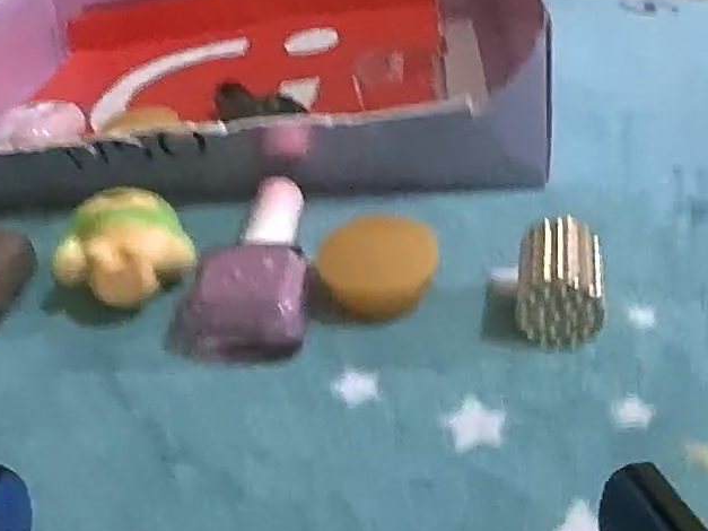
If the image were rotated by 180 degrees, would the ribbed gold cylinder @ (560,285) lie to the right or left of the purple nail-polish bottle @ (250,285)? Left.
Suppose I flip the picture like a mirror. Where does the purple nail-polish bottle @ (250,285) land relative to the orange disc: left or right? Right.
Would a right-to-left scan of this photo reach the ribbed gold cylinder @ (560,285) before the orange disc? Yes.
